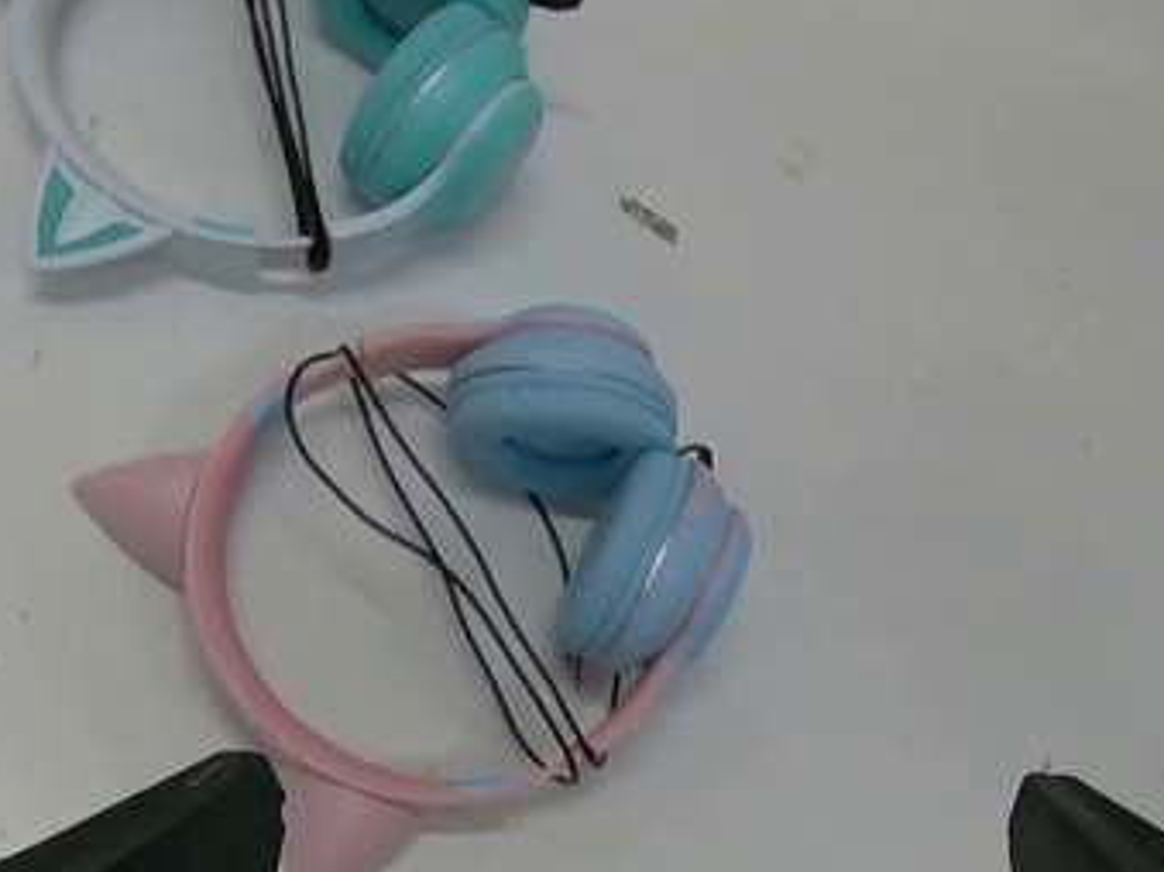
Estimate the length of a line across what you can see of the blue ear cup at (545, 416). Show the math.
Actual span ≈ 8.4 cm
Edges: (467, 472), (643, 347)
Apparent span = √((643 - 467)² + (472 - 347)²) = 216 px
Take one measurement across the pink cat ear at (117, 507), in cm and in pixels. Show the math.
Actual span ≈ 3.5 cm
Edges: (78, 500), (183, 520)
Apparent span = √((183 - 78)² + (520 - 500)²) = 107 px
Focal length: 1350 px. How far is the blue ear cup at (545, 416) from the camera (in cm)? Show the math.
Distance from the camera = focal length × actual span / apparent span = 1350 × 8.4 / 216 = 52.5 cm
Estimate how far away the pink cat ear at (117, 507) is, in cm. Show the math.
Distance from the camera = focal length × actual span / apparent span = 1350 × 3.5 / 107 = 44.2 cm
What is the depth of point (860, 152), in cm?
70.9
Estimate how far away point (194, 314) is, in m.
0.507
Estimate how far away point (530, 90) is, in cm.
53.1
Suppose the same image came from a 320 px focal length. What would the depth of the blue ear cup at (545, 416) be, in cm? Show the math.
Distance from the camera = focal length × actual span / apparent span = 320 × 8.4 / 216 = 12.4 cm
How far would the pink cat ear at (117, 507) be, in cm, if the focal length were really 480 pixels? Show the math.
Distance from the camera = focal length × actual span / apparent span = 480 × 3.5 / 107 = 15.7 cm
